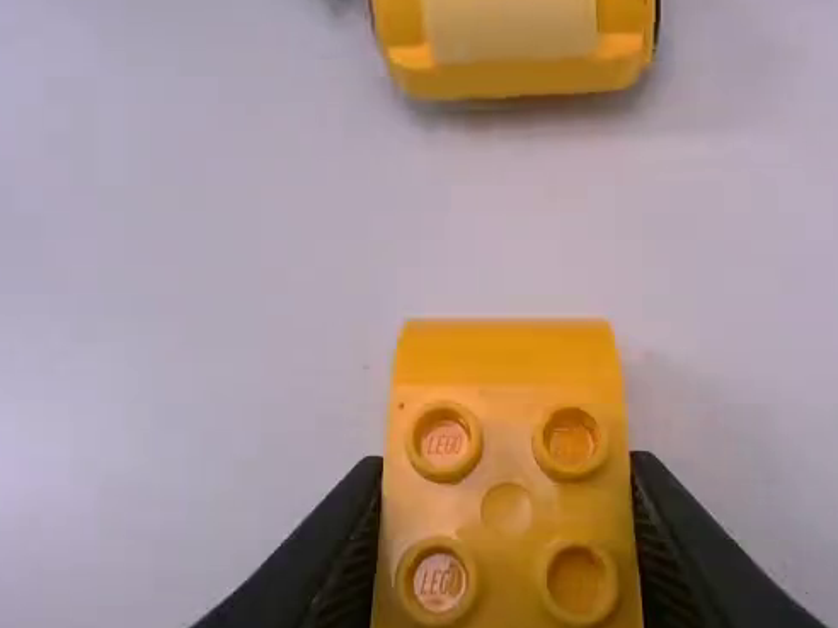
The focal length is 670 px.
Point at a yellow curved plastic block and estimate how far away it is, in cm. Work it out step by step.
Position in the image: (508, 528)
Edge pixels: (384, 485), (629, 485)
Size in pixels = 629 - 384 = 245 px
Real size ~ 3.1 cm
Distance from the camera = focal length * real size / size in pixels = 670 * 3.1 / 245 = 8.5 cm
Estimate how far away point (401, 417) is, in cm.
8.9
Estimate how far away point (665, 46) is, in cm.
15.4
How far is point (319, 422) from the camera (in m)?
0.12
